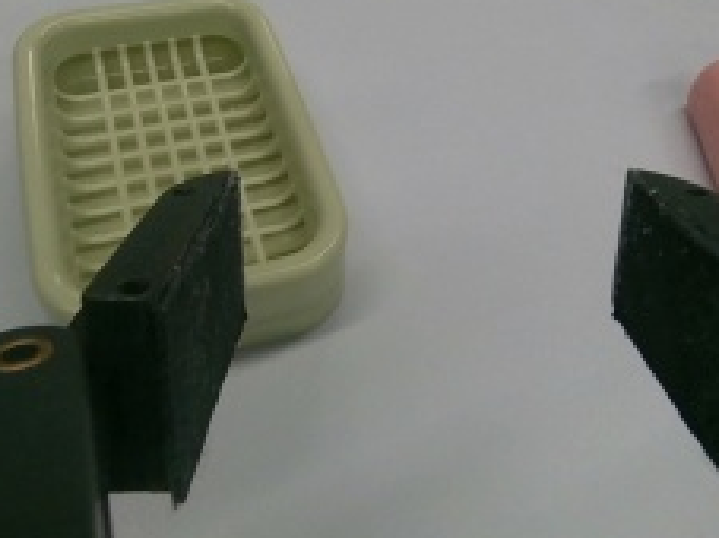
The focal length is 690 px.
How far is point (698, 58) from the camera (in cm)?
30.7
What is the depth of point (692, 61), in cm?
30.5
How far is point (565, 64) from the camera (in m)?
0.294
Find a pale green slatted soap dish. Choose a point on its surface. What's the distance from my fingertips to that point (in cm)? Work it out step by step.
Where the fingertips would meet: pixel (416, 226), depth ≈ 11.4 cm
Pale green slatted soap dish: pixel (159, 99), depth ≈ 23.4 cm
Ahead = object depth − fingertip depth = 23.4 − 11.4 = 12.0 cm
Right of the fingertips ≈ -7.7 cm
Down from the fingertips ≈ -3.5 cm
Total distance = √(ahead² + right² + down²) = √(12.0² + (-7.7)² + (-3.5)²) = 14.7 cm
